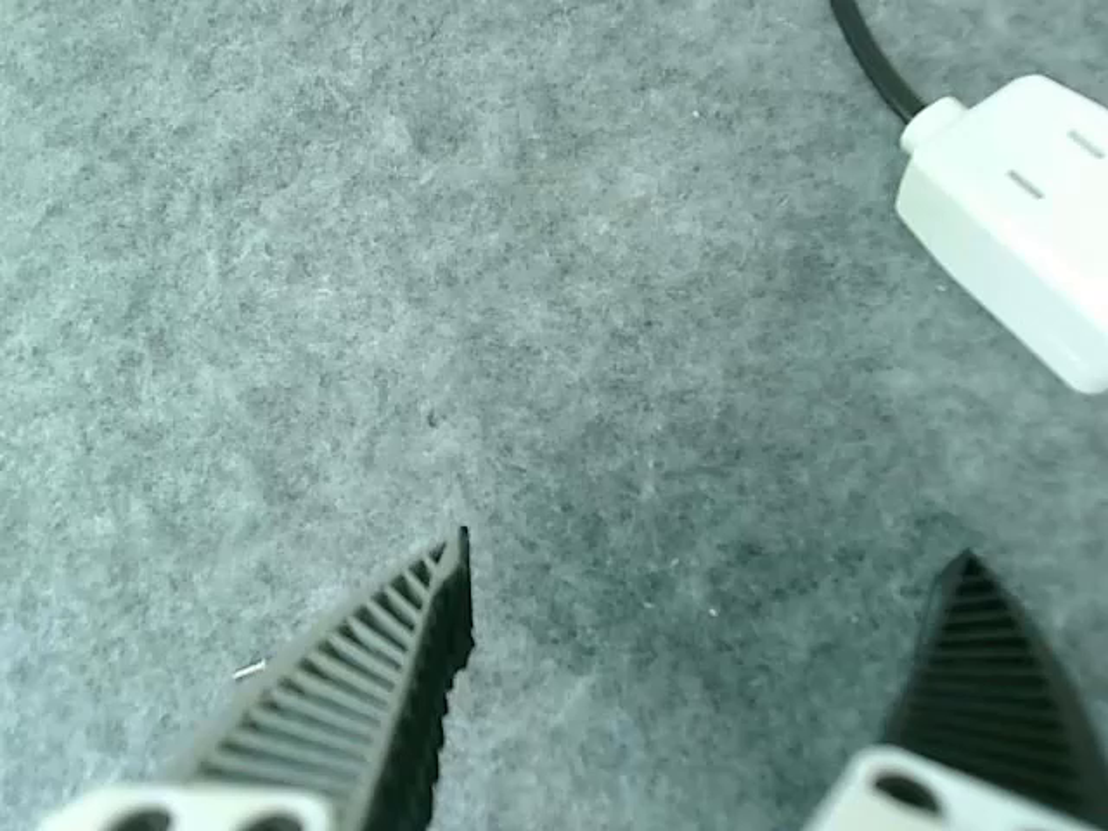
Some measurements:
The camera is 0.15 metres above the floor.
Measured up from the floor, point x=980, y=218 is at 0.02 metres.
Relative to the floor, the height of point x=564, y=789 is 0.00 metres.
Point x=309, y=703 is 0.06 metres above the floor.
